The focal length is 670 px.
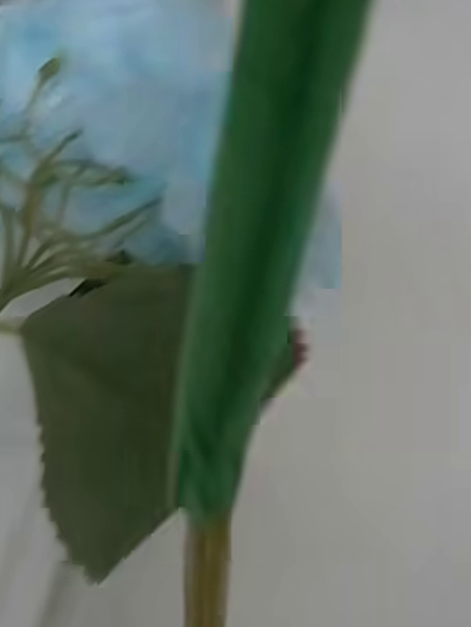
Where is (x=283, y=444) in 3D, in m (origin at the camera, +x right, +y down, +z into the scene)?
(0.022, 0.061, 0.308)

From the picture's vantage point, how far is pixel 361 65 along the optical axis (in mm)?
340

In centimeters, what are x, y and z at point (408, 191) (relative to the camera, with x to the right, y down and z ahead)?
(8.8, -6.2, 34.7)

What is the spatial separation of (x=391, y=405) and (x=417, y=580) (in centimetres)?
8.7

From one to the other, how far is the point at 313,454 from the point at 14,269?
15.9cm

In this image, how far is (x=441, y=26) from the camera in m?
0.36

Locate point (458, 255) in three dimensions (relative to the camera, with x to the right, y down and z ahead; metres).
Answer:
(0.115, -0.030, 0.352)

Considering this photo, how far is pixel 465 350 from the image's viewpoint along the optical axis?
0.35 m

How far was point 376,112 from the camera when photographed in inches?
13.60

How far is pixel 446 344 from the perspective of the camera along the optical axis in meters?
0.34

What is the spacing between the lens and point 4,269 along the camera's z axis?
0.27 meters

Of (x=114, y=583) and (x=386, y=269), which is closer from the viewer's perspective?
(x=114, y=583)

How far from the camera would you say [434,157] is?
35.4cm

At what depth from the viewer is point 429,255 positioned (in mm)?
346

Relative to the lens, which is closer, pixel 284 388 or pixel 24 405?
pixel 24 405

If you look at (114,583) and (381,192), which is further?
(381,192)

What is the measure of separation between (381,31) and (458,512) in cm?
24.9

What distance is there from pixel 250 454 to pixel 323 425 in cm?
3.9

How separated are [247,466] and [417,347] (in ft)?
0.35

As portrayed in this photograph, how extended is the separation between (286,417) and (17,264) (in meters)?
0.14

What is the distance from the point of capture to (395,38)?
0.35 m
